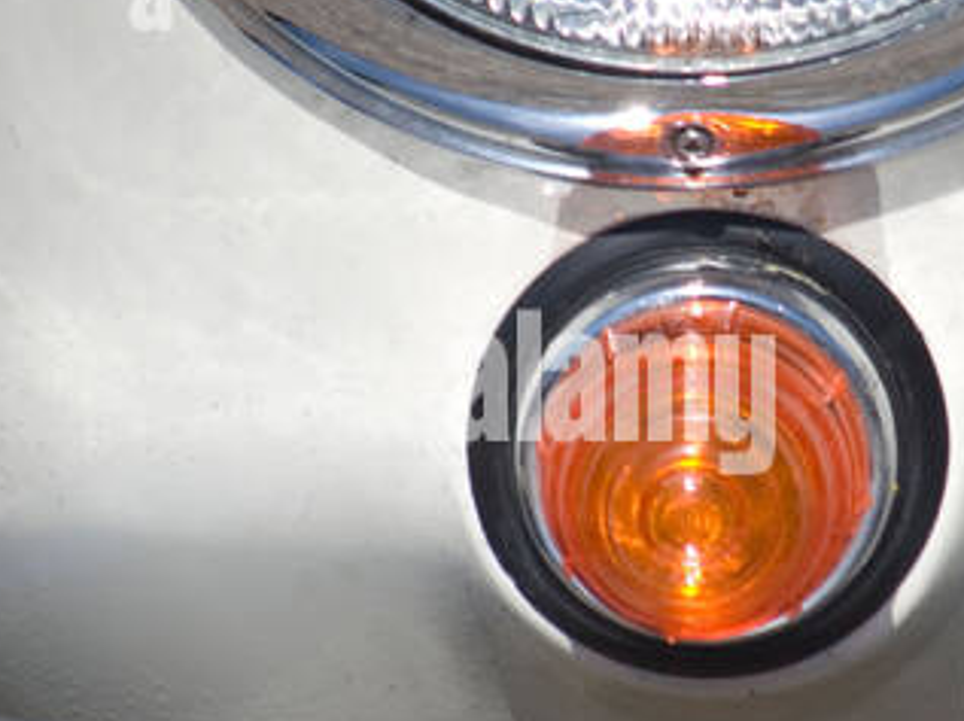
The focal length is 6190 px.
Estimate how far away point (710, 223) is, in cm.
99.2
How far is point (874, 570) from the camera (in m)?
1.00
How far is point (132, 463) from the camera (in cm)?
101.7
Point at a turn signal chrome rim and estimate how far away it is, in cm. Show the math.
Position in the image: (707, 445)
Edges: (475, 460), (941, 427)
Size in pixels = sqrt((941 - 475)**2 + (460 - 427)**2) = 467 px
True size ~ 7.5 cm
Depth = focal length * true size / size in pixels = 6190 * 7.5 / 467 = 99.4 cm
